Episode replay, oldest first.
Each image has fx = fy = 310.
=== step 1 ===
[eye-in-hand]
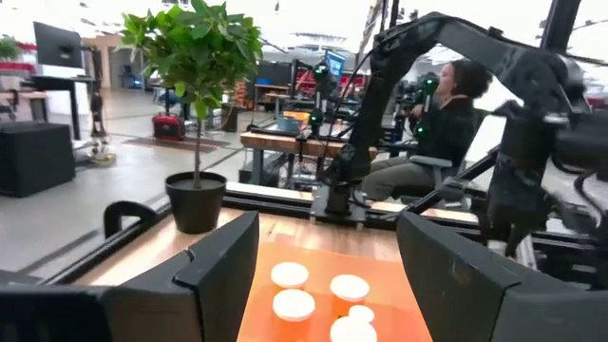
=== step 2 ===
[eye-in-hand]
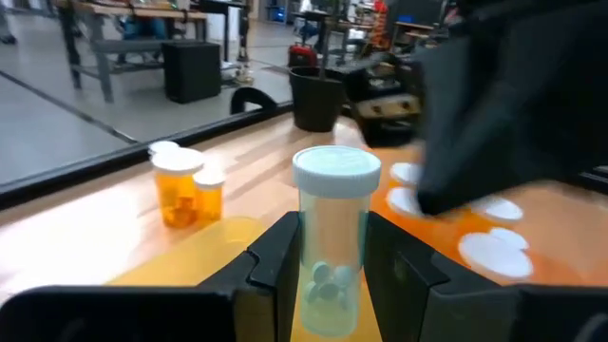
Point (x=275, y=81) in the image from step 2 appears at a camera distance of 406 centimeters.
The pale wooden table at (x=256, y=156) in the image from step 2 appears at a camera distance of 47 centimeters.
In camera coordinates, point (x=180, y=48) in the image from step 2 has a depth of 294 centimeters.
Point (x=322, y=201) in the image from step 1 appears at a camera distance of 77 centimeters.
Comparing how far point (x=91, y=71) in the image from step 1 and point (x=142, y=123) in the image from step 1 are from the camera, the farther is point (x=142, y=123) in the image from step 1.
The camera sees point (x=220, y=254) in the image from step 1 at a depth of 7 centimeters.
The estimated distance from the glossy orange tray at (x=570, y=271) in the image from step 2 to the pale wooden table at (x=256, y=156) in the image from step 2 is 40 centimeters.
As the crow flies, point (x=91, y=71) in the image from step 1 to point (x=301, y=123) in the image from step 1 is 319 centimeters.
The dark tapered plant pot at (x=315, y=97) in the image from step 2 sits 54 centimeters from the camera.
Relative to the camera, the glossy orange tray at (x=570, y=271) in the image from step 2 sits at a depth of 32 centimeters.
